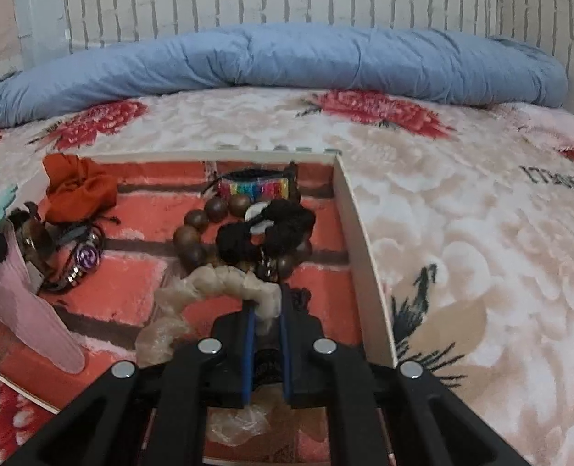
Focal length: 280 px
Judging by depth only, is the black scrunchie at (x=264, y=229) nearer to the viewer than the rolled blue quilt at (x=264, y=59)? Reply YES or NO.
=> YES.
How far is the orange scrunchie at (x=79, y=188) from where the picture was taken in inches?
=> 7.7 in.
what is distance of the cream scrunchie at (x=219, y=282) to the camera
Answer in inches.
=> 4.4 in.
Would you say the floral blanket at (x=471, y=238) is behind the surface at (x=448, y=165), depth-wise, from the camera's view? Reply YES or NO.
=> NO.
